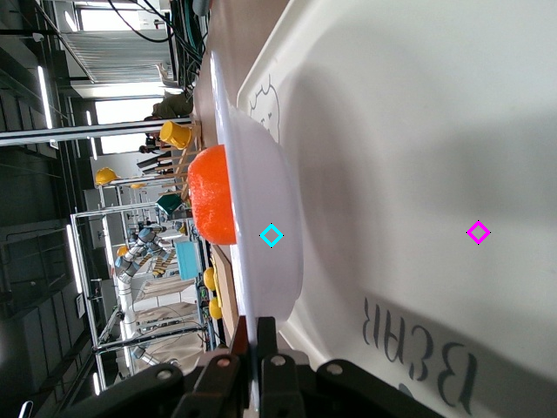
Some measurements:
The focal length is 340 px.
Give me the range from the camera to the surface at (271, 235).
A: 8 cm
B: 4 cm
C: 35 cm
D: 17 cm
D: 17 cm
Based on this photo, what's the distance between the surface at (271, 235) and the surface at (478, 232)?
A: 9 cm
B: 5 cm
A: 9 cm
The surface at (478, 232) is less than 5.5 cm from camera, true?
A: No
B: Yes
A: No
